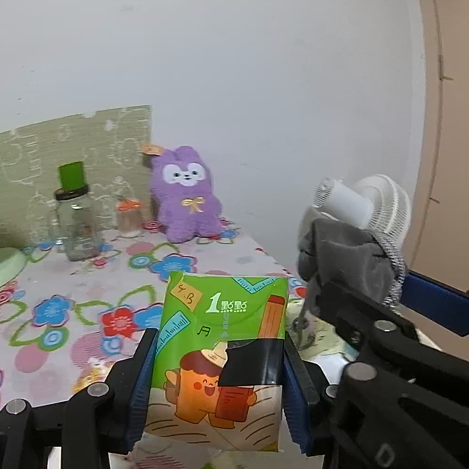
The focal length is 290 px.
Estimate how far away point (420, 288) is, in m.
0.114
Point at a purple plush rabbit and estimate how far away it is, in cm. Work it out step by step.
Position in the image: (181, 177)
Edge pixels: (158, 202), (211, 186)
Apparent size = sqrt((211 - 158)**2 + (202 - 186)**2) = 55 px
Actual size ~ 11.8 cm
Distance = focal length * actual size / apparent size = 290 * 11.8 / 55 = 62.2 cm
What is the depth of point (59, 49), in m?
0.417
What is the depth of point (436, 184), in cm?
84.4
